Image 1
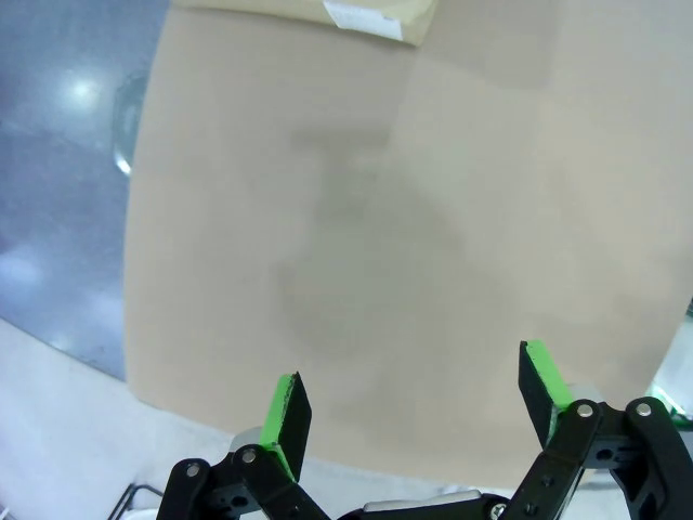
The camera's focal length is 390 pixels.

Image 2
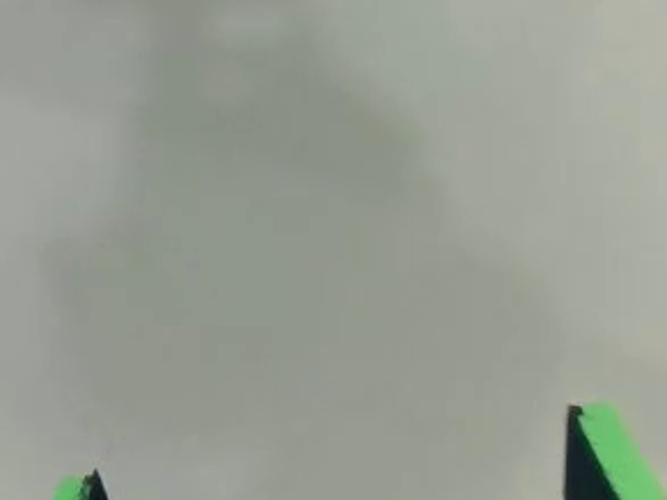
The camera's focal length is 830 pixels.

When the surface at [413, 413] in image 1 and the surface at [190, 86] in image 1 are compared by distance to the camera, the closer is the surface at [190, 86] in image 1.
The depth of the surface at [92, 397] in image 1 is 159cm.
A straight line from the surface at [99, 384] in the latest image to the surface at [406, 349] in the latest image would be 13cm long.
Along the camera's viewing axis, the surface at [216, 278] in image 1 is 35cm out.
